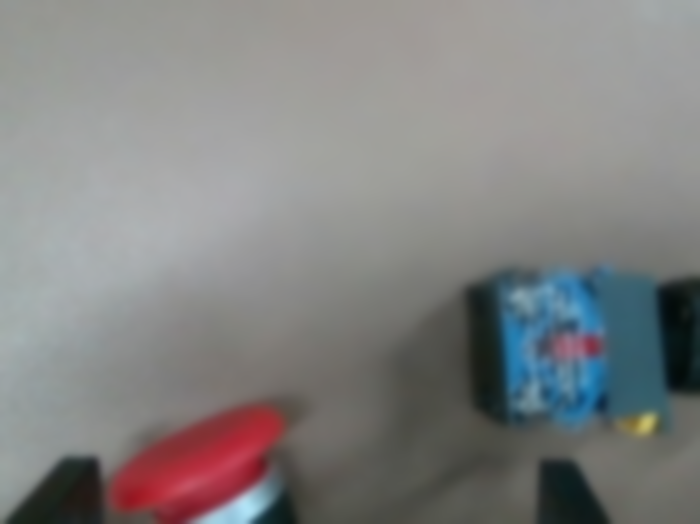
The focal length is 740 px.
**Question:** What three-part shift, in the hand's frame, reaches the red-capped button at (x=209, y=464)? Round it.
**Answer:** left 2 cm, then up 1 cm, then back 1 cm

